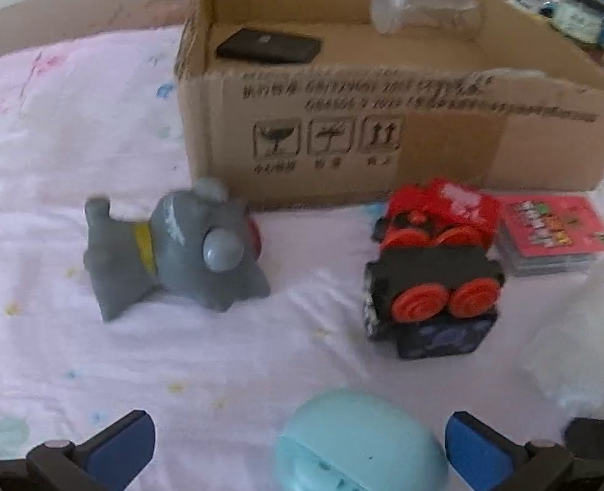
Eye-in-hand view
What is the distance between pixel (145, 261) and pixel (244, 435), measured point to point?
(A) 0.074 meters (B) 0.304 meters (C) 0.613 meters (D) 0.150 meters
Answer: A
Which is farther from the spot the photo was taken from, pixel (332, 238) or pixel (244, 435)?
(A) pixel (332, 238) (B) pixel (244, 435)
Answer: A
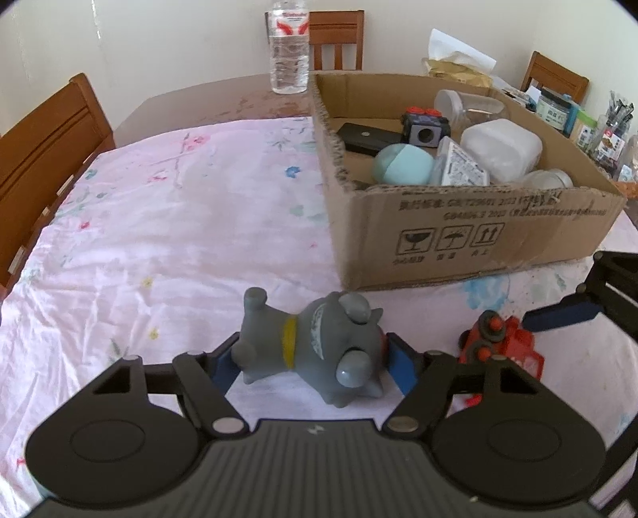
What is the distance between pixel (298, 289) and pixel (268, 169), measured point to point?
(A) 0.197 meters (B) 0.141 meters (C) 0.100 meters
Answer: B
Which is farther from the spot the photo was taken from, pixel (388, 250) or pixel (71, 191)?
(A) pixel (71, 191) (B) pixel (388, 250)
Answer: A
